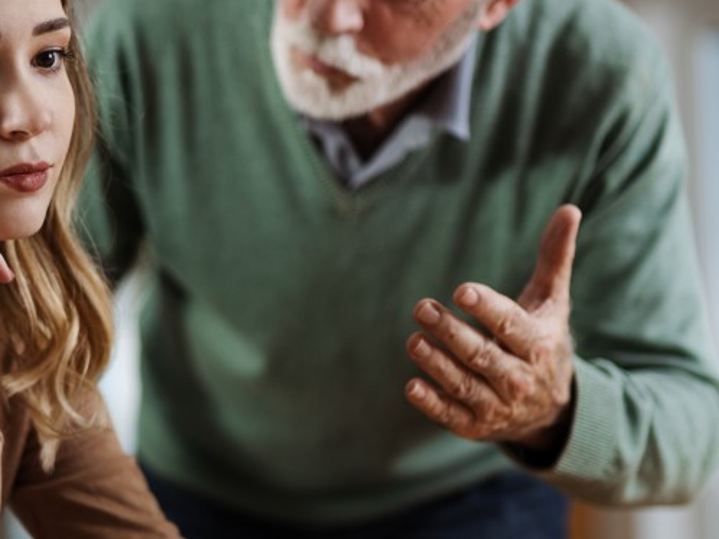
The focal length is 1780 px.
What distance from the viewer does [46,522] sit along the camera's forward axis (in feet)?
4.26

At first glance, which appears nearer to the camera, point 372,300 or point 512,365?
point 512,365

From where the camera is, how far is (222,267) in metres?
1.79

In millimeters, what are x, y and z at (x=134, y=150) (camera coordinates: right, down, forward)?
(-230, -122, 1808)

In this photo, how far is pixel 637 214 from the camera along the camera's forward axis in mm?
1752

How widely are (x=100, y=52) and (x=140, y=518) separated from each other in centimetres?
68

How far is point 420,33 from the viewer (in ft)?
5.45

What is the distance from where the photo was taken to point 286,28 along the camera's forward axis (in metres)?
1.67

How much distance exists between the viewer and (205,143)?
5.92 feet

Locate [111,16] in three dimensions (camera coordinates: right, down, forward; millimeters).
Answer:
(-260, -265, 1854)

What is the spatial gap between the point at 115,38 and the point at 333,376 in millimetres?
416

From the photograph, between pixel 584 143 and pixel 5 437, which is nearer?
pixel 5 437

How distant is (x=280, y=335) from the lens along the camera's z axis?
1.77 meters

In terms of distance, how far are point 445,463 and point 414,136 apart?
334 mm

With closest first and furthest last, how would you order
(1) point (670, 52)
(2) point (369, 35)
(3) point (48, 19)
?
(3) point (48, 19) < (2) point (369, 35) < (1) point (670, 52)

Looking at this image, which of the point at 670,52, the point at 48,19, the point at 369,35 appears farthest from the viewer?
the point at 670,52

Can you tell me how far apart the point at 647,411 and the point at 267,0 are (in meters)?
0.56

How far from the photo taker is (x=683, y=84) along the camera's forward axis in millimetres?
5279

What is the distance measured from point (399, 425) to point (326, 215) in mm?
221

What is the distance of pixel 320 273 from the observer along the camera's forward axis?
1773 millimetres

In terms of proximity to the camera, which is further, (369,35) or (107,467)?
(369,35)

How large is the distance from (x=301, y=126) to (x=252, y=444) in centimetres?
32

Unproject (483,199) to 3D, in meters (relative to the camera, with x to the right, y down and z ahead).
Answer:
(0.12, -0.07, 1.76)
